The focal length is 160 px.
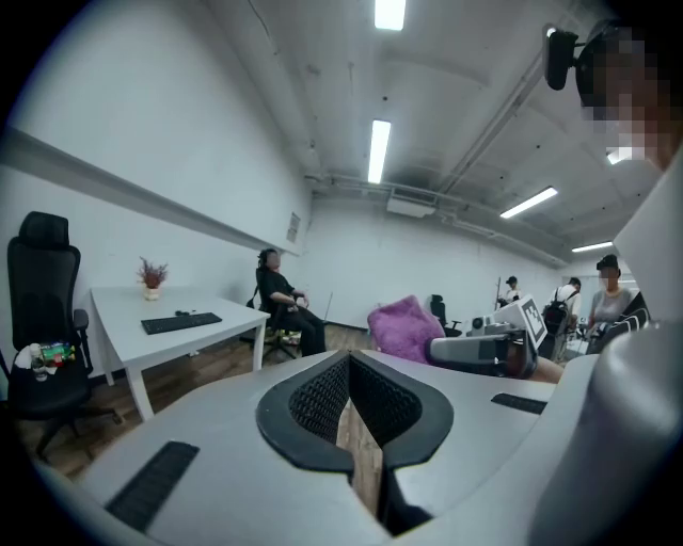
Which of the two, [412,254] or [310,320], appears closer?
[310,320]

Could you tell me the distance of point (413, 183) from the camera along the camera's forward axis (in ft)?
10.514

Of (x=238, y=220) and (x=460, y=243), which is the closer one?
(x=238, y=220)

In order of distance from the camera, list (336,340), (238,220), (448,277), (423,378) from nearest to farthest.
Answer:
(423,378), (238,220), (336,340), (448,277)

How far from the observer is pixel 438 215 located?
3793mm

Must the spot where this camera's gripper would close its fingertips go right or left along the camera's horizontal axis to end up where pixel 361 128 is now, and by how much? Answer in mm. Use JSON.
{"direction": "right", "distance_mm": 239}

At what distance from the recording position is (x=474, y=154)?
183.4 cm

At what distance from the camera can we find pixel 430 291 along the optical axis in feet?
12.188

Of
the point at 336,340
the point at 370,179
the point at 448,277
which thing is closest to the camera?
the point at 370,179

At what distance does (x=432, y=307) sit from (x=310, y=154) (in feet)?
13.541

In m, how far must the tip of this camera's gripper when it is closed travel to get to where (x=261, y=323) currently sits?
1.283

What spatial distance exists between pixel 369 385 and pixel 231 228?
2.392 m

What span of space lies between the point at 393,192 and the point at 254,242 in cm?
282.2

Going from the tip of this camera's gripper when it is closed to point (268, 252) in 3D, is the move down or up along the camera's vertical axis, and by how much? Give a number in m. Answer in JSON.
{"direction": "up", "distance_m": 0.303}

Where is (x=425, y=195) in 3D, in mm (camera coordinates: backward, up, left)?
(-3007, 1616, -1693)

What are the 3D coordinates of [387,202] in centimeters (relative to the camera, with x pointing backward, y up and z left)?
(-345.3, 160.7, -98.4)

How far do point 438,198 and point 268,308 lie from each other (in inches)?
149.80

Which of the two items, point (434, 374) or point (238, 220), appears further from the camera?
point (238, 220)

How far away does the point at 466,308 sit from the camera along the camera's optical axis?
3.588 meters

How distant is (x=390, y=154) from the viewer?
8.080ft

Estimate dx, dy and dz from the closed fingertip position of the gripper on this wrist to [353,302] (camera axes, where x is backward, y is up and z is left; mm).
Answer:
(-3764, -689, -207)

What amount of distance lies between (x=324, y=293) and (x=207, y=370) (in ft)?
9.680

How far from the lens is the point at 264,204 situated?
219.3cm

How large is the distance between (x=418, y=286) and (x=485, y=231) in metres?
2.282

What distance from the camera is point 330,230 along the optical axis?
4034mm

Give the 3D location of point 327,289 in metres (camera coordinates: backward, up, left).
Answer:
(-3.950, -0.436, 0.443)

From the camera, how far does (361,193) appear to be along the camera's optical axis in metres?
3.884
